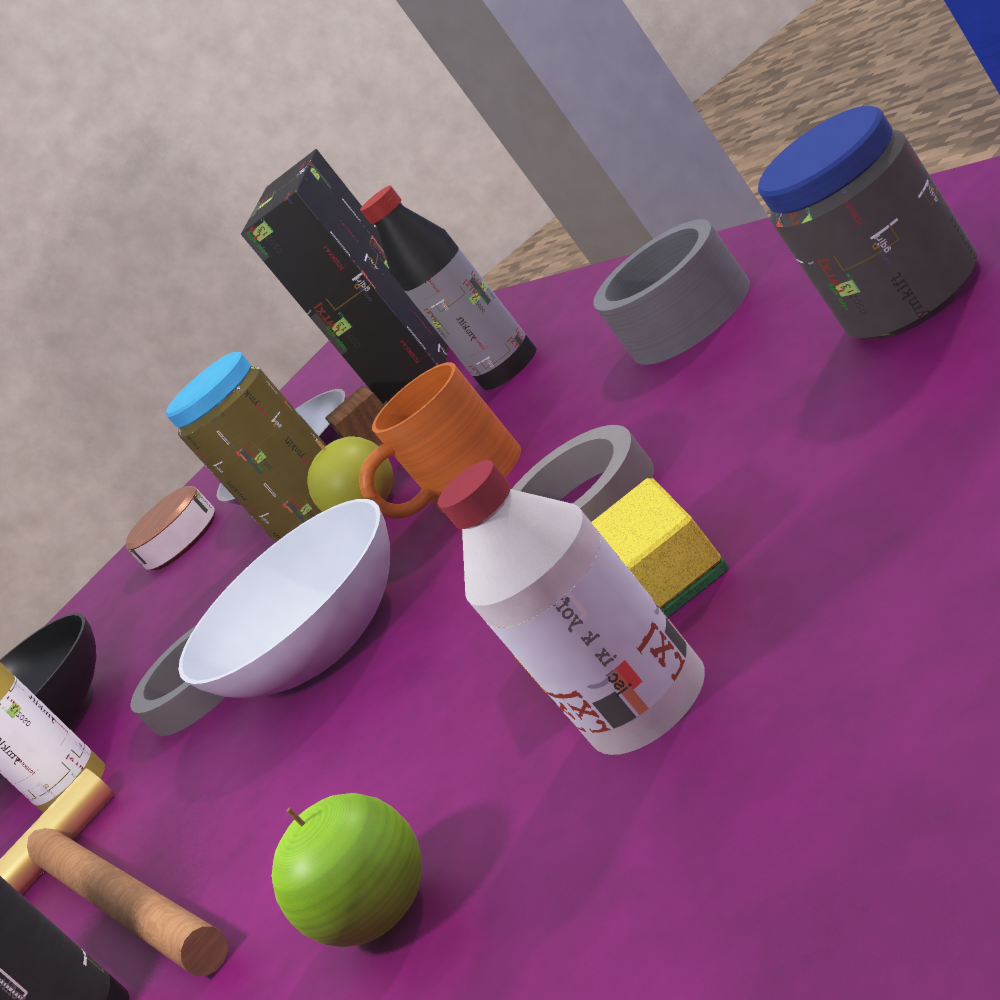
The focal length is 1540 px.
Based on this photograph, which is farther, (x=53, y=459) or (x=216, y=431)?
(x=53, y=459)

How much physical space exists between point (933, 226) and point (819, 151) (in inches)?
2.84

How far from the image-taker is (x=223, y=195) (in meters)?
3.881

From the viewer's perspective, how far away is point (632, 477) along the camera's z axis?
2.892ft

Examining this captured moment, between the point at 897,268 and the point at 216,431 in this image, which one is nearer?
the point at 897,268

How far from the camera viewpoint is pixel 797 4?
410.1cm

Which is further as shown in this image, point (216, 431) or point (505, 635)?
point (216, 431)

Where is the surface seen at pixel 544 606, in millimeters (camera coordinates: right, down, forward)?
(19, 45, 655)

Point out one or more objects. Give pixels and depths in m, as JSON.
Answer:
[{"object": "mug", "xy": [436, 437], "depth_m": 1.026}]

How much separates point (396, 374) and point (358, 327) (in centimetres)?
5.2

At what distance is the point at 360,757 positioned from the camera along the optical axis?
33.76 inches

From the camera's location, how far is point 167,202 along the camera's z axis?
3854 millimetres

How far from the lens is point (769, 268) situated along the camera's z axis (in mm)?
1035

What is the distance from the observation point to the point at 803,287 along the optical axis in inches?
38.30

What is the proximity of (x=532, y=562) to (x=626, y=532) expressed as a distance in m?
0.135

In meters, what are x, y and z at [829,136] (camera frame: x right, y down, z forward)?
(0.177, -0.196, 0.827)

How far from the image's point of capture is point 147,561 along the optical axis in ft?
4.640

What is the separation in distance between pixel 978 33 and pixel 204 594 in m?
1.717
